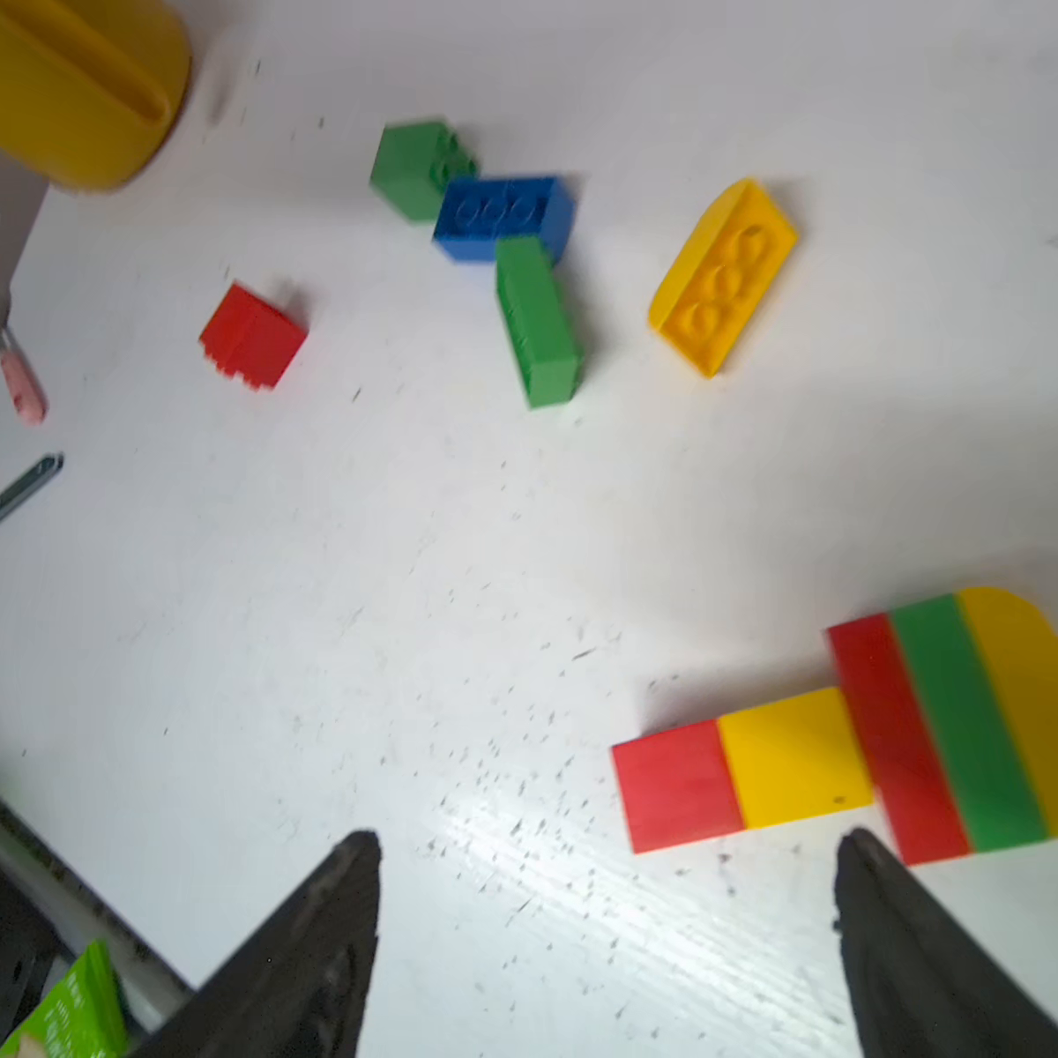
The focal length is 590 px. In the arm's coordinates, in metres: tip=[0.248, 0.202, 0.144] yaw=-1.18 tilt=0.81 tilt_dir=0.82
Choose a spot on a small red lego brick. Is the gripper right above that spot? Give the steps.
Small red lego brick: pixel (252, 339)
Spot straight below the gripper: (742, 779)
Gap right in the picture: about -0.258 m
Gap up in the picture: about 0.198 m
Picture right, in the arm's axes = (cos(yaw), sin(yaw)) = (cos(-1.18), sin(-1.18)) = (0.381, -0.925)
Picture up, in the arm's axes = (-sin(yaw), cos(yaw)) = (0.925, 0.381)
Move = gap right * picture right + gap up * picture up = -0.258 * (0.381, -0.925) + 0.198 * (0.925, 0.381) = (0.085, 0.314) m
Goal = tip + move = (0.248, 0.202) + (0.085, 0.314) = (0.333, 0.516) m
Distance to move = sqrt(0.085^2 + 0.314^2) = 0.325 m
Lined up (within 0.02 m)? 0.325 >= 0.02, so no
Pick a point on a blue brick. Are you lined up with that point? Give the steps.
Blue brick: pixel (487, 211)
Spot straight below the gripper: (742, 779)
Gap right in the picture: about -0.111 m
Gap up in the picture: about 0.233 m
Picture right, in the arm's axes = (cos(yaw), sin(yaw)) = (cos(-1.18), sin(-1.18)) = (0.381, -0.925)
Picture up, in the arm's axes = (-sin(yaw), cos(yaw)) = (0.925, 0.381)
Move = gap right * picture right + gap up * picture up = -0.111 * (0.381, -0.925) + 0.233 * (0.925, 0.381) = (0.173, 0.191) m
Goal = tip + move = (0.248, 0.202) + (0.173, 0.191) = (0.421, 0.393) m
Distance to move = sqrt(0.173^2 + 0.191^2) = 0.258 m
Lined up (within 0.02 m)? 0.258 >= 0.02, so no
